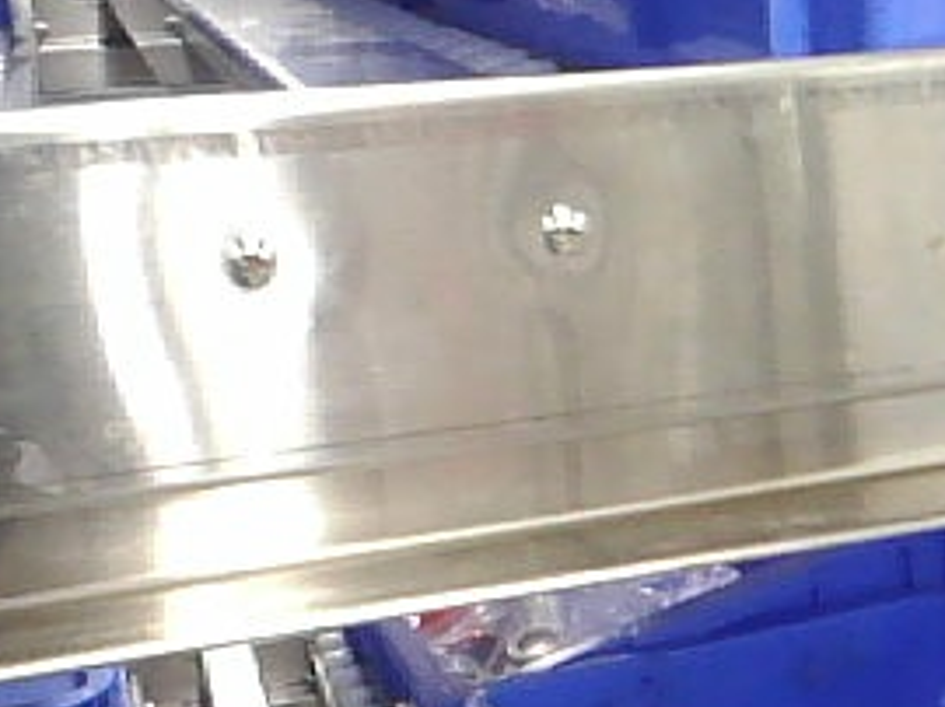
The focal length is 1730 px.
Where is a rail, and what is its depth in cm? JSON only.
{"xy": [698, 285], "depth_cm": 33.9}
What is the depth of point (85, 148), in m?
0.287
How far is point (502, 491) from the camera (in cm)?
33.8
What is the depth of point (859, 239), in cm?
35.0
